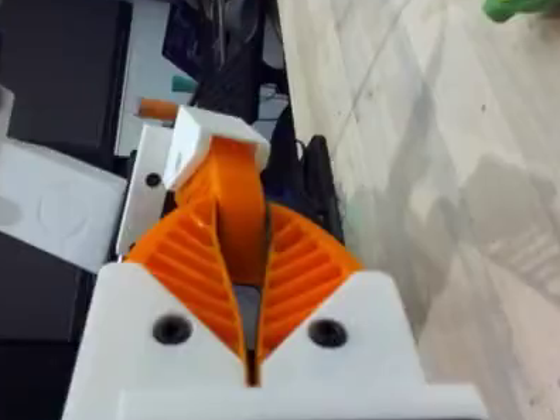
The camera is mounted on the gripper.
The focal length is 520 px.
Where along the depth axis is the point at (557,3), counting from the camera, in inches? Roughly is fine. 10 in
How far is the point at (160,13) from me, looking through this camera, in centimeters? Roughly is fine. 289 cm
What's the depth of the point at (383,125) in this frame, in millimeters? 411 mm
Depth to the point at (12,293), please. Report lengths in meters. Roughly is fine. 2.08 m
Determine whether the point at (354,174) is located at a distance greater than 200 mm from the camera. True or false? True
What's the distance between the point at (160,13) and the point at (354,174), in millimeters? 2776 mm
